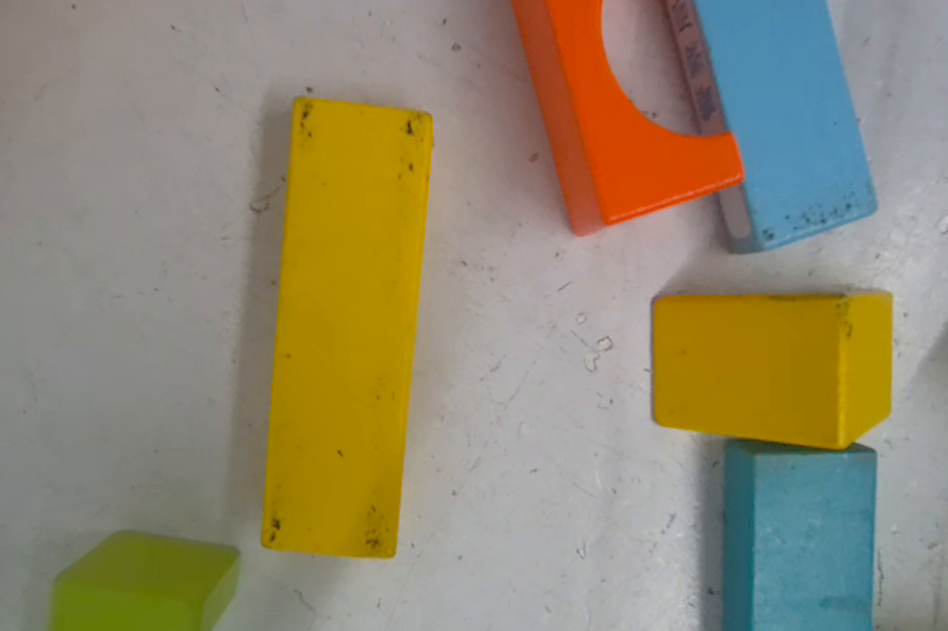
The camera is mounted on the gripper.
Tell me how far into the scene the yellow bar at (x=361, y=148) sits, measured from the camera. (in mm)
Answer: 147 millimeters.
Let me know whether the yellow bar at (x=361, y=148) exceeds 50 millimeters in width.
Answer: No.
